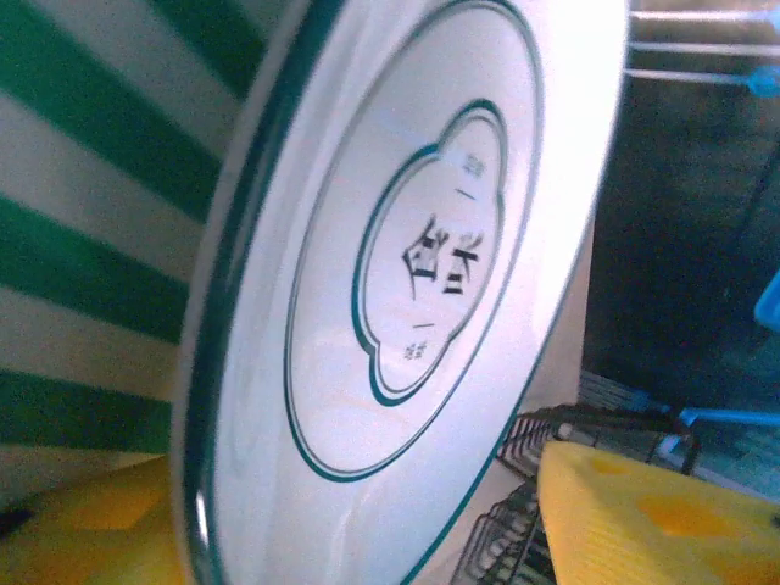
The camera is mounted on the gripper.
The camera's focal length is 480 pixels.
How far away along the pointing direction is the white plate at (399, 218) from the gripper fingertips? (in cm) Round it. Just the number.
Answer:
3
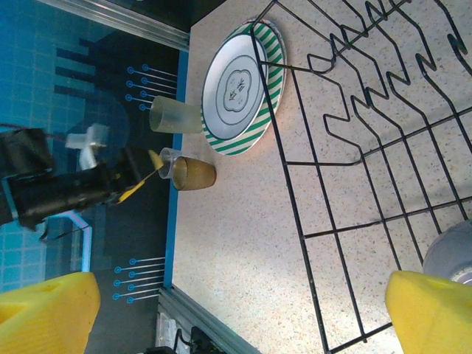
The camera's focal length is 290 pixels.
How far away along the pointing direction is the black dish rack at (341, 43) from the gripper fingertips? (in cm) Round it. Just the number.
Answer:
36
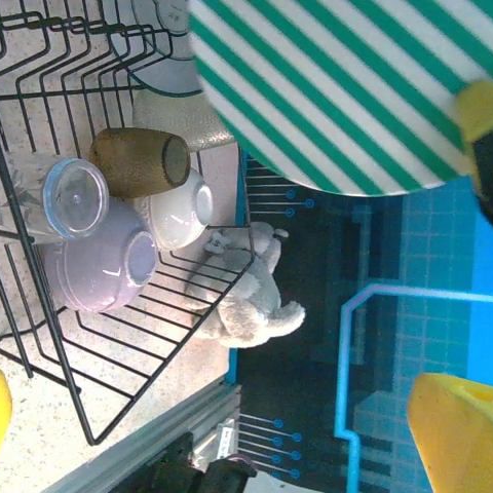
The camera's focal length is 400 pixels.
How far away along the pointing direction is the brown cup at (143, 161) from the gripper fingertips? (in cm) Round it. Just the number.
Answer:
30
